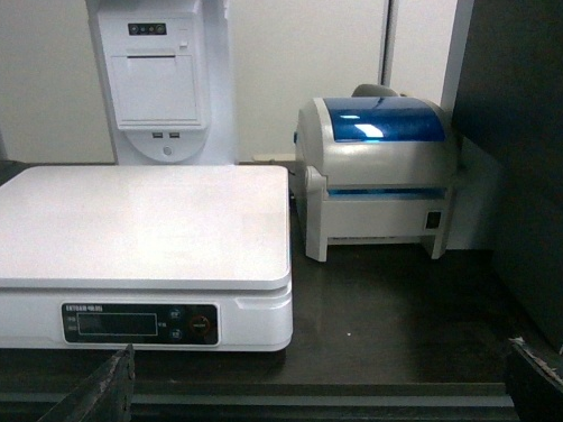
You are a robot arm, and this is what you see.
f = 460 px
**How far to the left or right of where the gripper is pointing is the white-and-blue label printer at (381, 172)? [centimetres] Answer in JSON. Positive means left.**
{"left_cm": -10.8}

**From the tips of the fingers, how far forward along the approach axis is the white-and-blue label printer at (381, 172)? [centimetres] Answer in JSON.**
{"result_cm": 41.6}

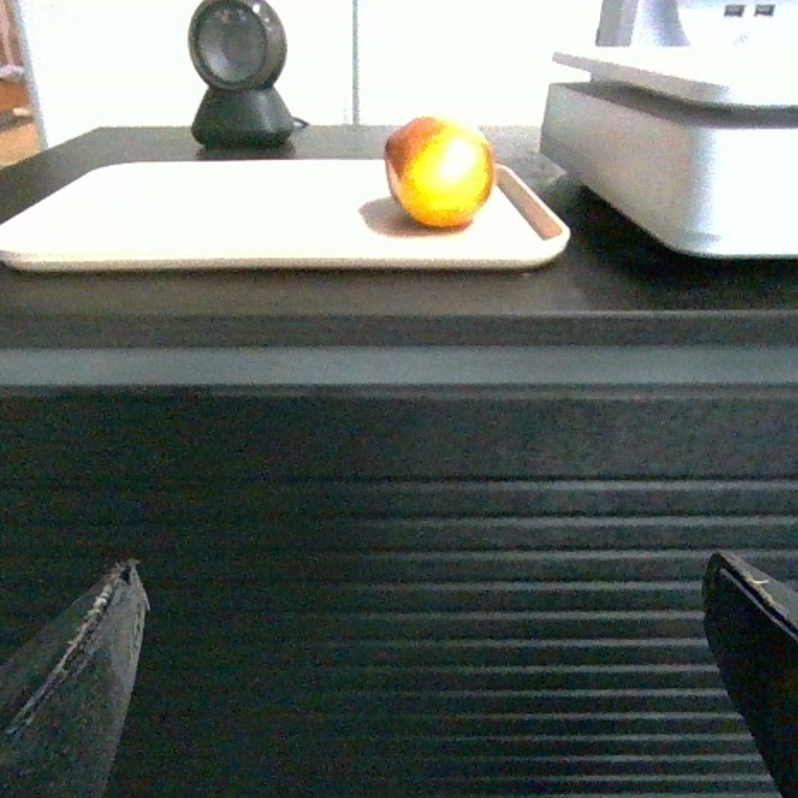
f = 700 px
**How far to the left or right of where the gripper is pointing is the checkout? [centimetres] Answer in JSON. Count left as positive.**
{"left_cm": 1.6}

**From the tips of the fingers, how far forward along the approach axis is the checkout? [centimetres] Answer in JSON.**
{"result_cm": 20.3}

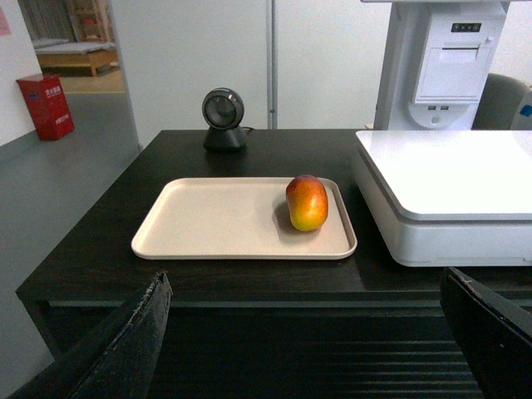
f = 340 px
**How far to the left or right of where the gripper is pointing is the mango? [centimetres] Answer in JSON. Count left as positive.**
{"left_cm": -3.9}

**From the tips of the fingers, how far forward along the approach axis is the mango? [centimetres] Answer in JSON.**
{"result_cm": 33.0}

